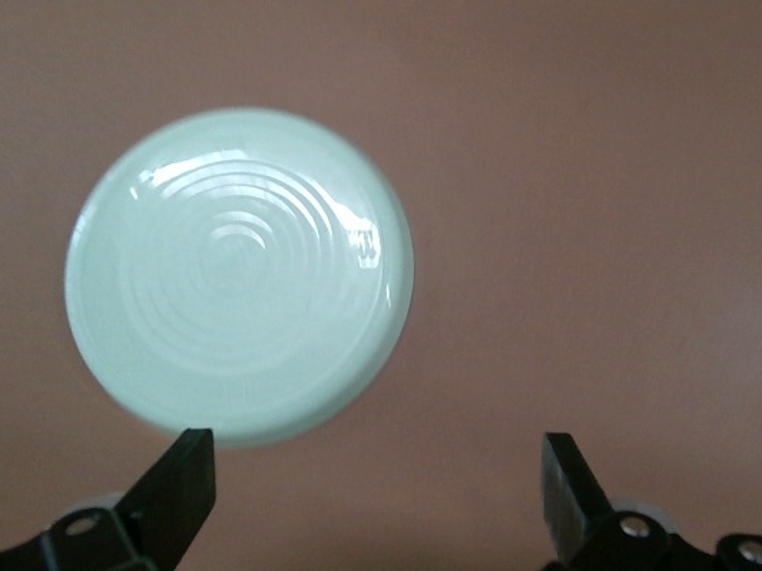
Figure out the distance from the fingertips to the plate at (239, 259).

14.7 cm

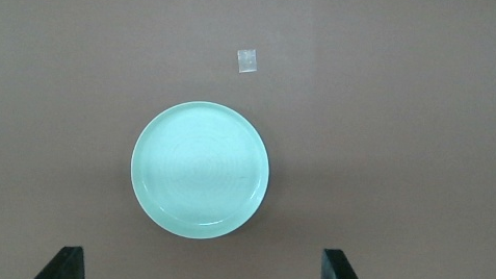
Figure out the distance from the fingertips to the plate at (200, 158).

39.0 cm

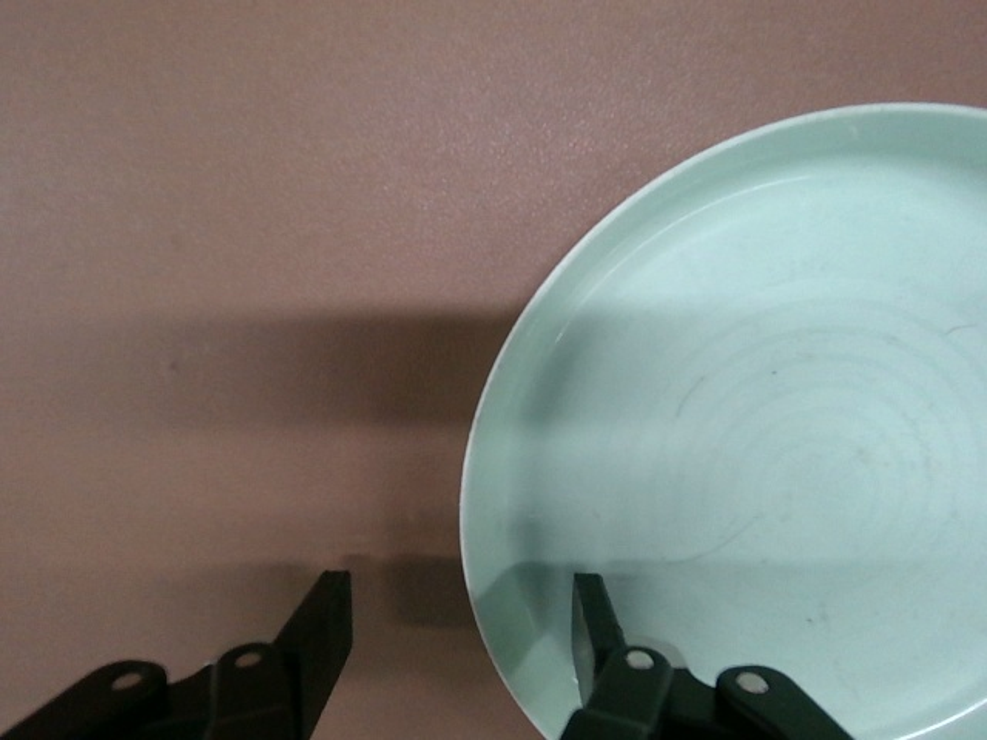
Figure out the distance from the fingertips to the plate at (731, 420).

8.7 cm

